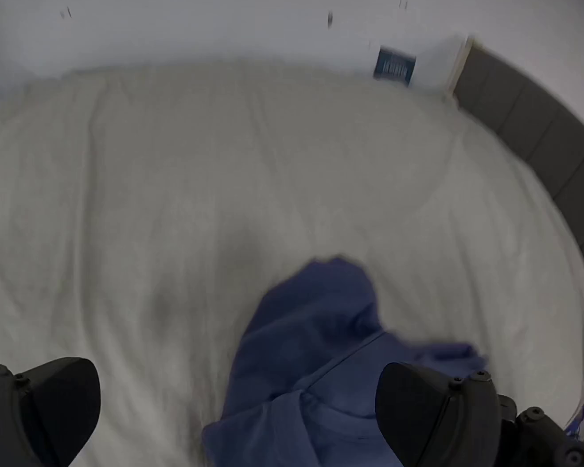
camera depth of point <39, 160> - 0.257 m.
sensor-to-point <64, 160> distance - 0.267 m.
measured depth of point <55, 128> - 0.313 m.
